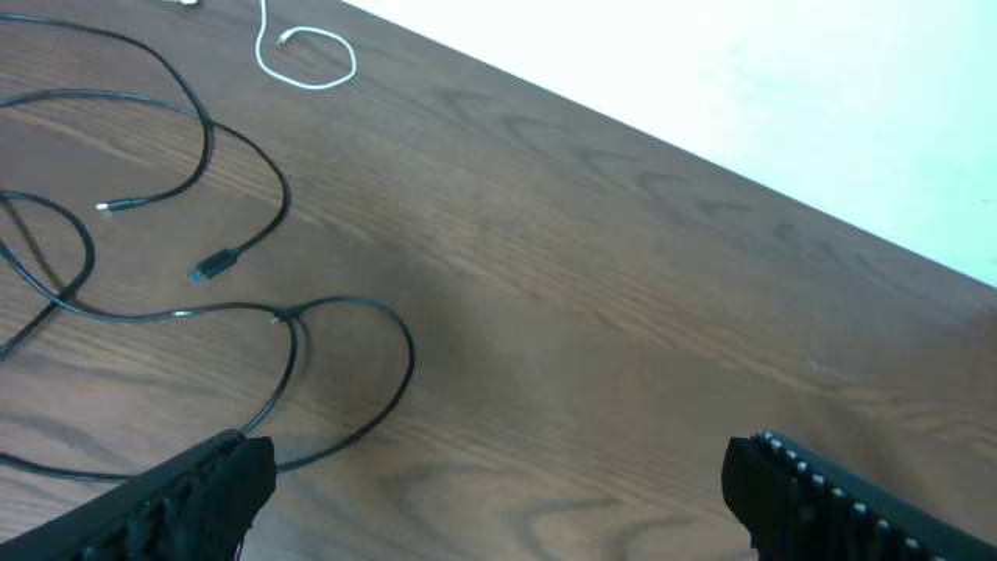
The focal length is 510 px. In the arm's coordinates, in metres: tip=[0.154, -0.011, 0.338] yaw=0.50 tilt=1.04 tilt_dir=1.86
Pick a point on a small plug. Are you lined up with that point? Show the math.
Small plug: pixel (223, 259)
Going straight down, the gripper lands at: (336, 552)
Gap right in the image ~ -0.138 m
Gap up in the image ~ 0.226 m
Image right, in the arm's axes = (cos(yaw), sin(yaw)) = (cos(0.50), sin(0.50)) = (0.878, 0.479)
Image up, in the arm's axes = (-sin(yaw), cos(yaw)) = (-0.479, 0.878)
Move = gap right * image right + gap up * image up = -0.138 * (0.878, 0.479) + 0.226 * (-0.479, 0.878) = (-0.229, 0.132) m
Goal = tip + move = (0.154, -0.011) + (-0.229, 0.132) = (-0.075, 0.121) m
Length of the move = sqrt((-0.229)**2 + 0.132**2) = 0.264 m
Lined up (within 0.02 m)? 0.264 >= 0.02, so no
